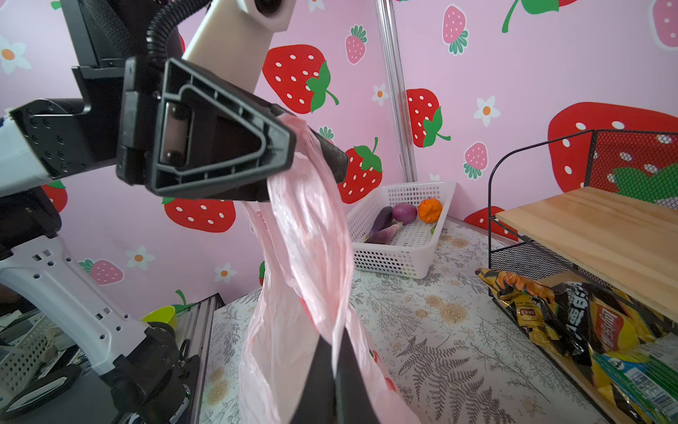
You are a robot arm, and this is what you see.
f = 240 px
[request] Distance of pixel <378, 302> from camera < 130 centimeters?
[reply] Yes
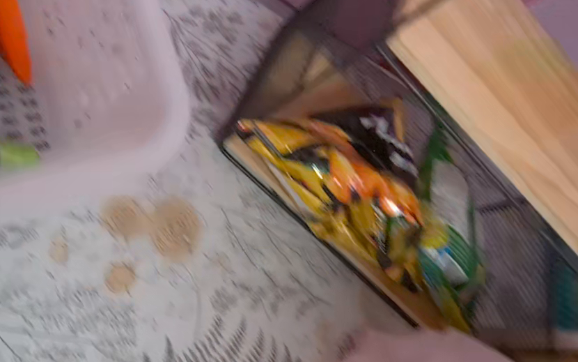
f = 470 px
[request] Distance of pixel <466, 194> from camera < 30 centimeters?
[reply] No
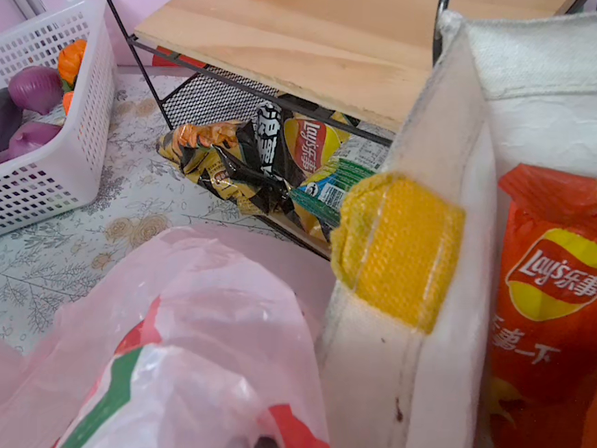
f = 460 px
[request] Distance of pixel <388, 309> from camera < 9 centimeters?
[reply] No
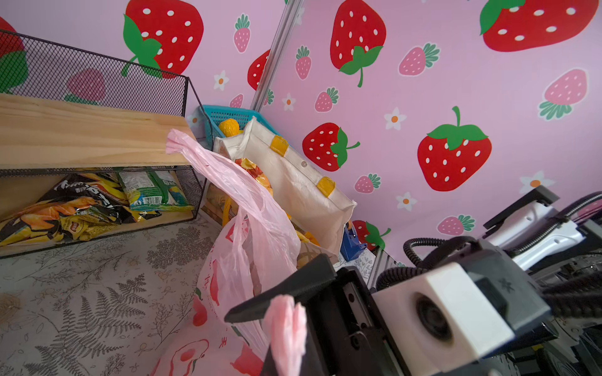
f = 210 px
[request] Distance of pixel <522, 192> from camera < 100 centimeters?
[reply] Yes
